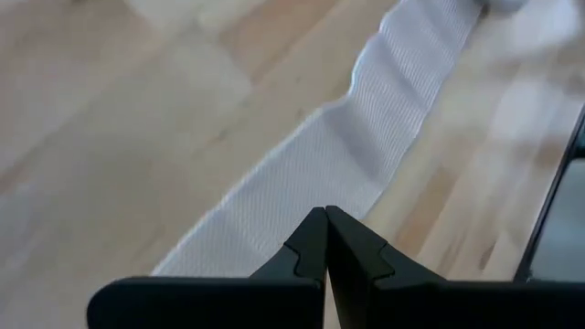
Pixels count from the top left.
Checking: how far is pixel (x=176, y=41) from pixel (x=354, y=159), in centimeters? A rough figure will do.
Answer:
Approximately 13 cm.
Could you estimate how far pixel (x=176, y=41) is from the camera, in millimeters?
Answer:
Approximately 144 mm.
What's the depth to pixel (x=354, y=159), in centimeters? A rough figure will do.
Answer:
Approximately 20 cm.
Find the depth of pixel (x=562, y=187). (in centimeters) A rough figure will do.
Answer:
Approximately 37 cm.
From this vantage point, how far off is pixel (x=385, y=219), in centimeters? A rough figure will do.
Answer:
Approximately 22 cm.
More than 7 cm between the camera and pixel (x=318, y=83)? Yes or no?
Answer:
Yes.
